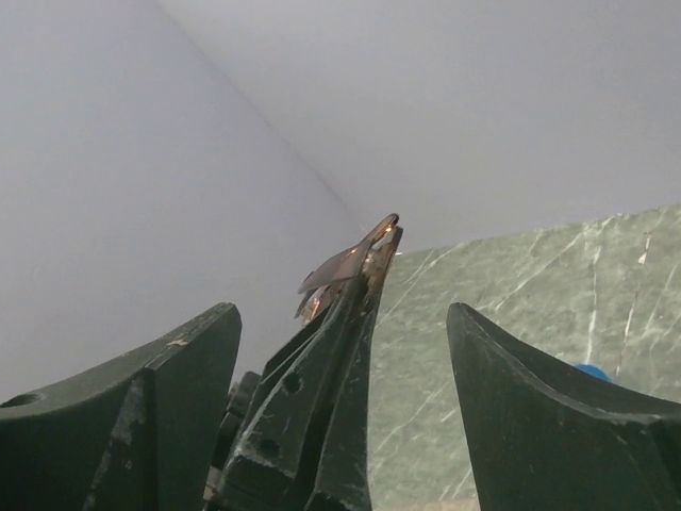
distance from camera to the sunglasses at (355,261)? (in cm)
approximately 21.8 centimetres
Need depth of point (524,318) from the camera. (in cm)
approximately 60.1 centimetres
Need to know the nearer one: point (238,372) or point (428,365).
point (428,365)
